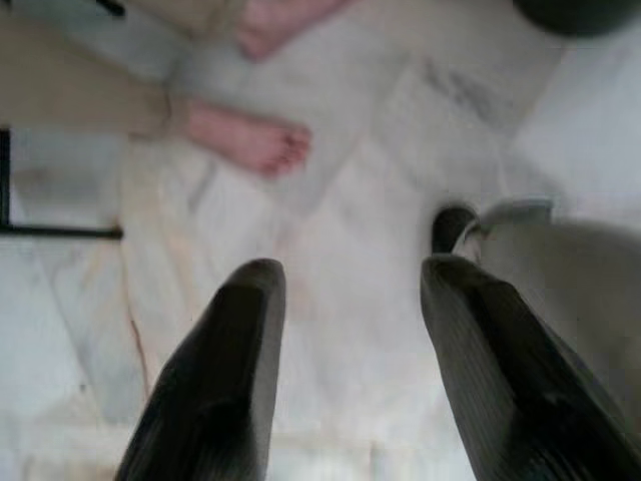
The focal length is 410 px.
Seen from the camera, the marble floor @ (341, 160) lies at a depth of 65 cm.
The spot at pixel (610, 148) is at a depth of 57 cm.
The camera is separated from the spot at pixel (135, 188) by 75 cm.
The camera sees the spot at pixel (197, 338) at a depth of 7 cm.
